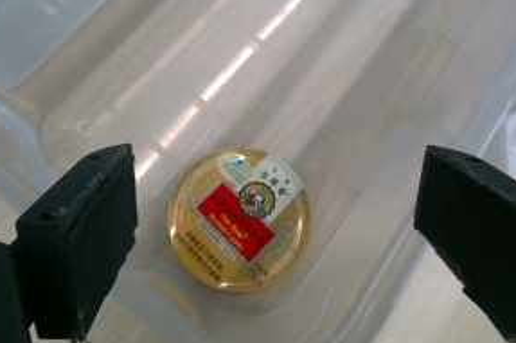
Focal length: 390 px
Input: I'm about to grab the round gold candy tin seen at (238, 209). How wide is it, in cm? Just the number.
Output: 6.9
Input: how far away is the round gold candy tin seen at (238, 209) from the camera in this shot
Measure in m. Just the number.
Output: 0.189
